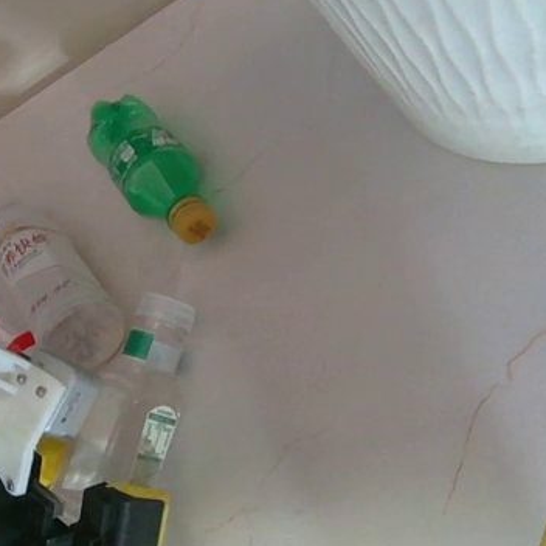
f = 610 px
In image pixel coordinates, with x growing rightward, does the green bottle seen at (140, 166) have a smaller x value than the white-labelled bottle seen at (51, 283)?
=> no
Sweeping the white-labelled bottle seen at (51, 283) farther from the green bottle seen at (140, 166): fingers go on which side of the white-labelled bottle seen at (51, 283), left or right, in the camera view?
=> right
